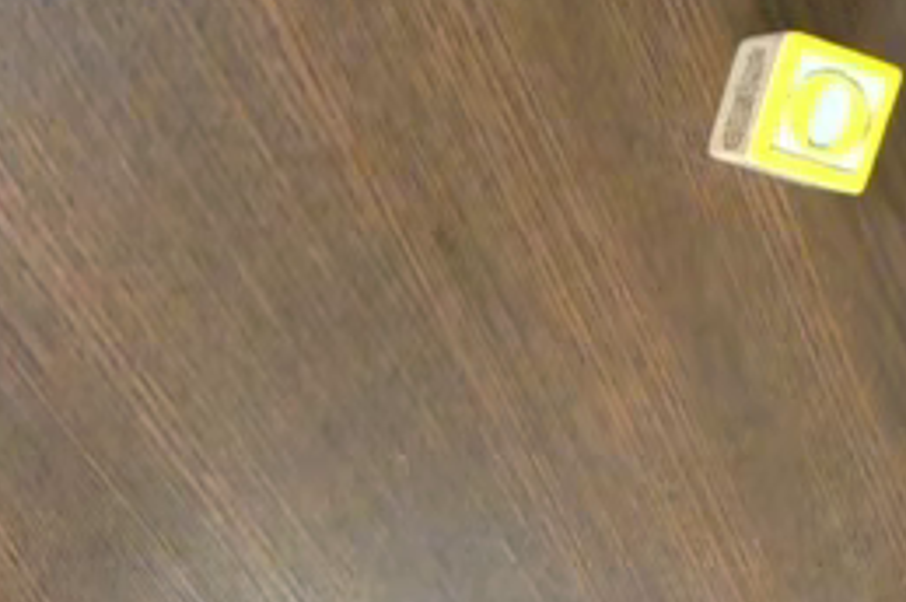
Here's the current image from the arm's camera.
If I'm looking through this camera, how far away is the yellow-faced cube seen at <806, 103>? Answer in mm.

259

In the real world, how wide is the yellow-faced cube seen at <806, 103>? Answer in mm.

38

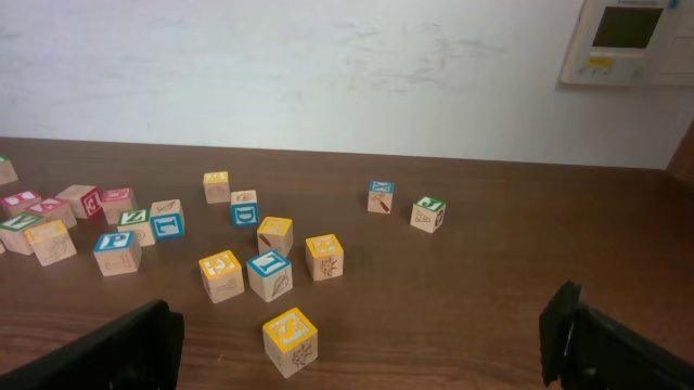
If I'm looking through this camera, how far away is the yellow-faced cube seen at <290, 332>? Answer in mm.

257

